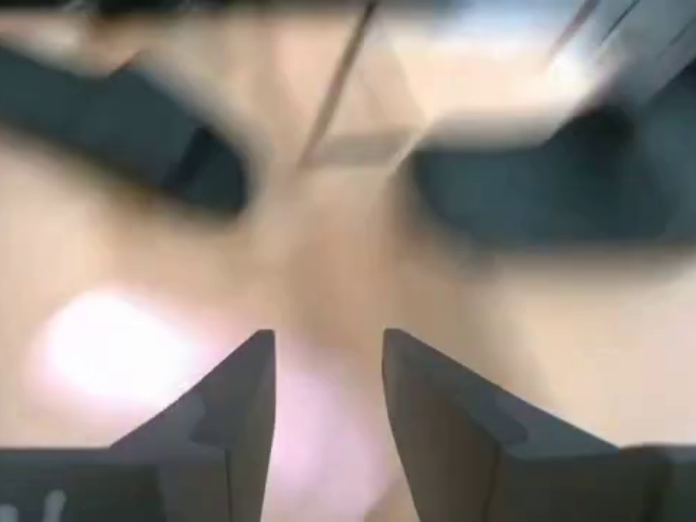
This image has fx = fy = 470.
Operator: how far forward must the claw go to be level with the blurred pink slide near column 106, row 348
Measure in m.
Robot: 0.203 m.
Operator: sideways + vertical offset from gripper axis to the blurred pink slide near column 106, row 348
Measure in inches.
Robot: Left 5.7 in, down 4.9 in.
